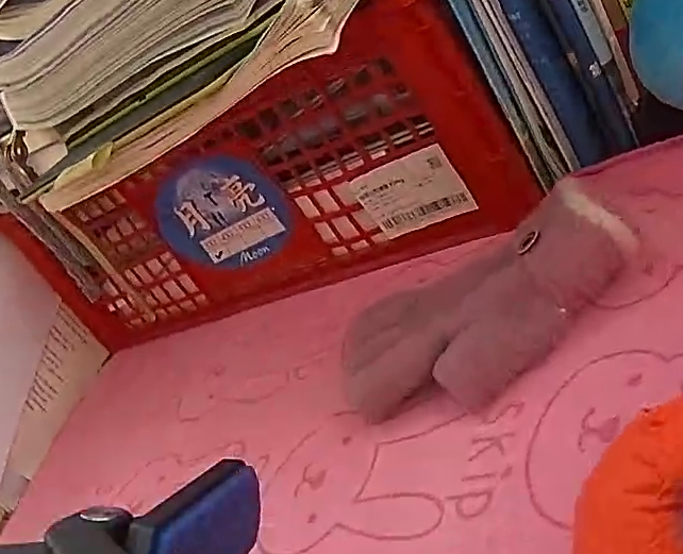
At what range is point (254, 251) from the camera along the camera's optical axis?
0.486m

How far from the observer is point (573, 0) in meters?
0.336

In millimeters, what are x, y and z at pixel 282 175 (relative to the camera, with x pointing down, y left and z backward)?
(-56, 34, -442)

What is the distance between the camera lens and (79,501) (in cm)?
45.3

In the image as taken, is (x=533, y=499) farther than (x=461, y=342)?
No

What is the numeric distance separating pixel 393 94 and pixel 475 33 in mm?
50

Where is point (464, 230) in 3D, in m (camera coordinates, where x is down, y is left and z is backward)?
(-0.025, -0.065, -0.416)

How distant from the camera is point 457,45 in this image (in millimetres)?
358

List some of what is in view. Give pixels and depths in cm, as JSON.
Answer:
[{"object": "pink bunny-print mat", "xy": [371, 507], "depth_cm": 30.0}]

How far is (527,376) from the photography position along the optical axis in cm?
30.4

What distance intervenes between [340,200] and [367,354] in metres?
0.114

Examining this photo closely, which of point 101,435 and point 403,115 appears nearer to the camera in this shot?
point 403,115

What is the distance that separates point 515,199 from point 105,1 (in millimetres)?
225

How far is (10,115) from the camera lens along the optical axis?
17.20 inches

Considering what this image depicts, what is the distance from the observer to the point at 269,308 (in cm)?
48.9

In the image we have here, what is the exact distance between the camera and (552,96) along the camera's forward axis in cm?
36.9

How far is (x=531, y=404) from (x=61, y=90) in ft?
0.948

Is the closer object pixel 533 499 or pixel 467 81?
pixel 533 499
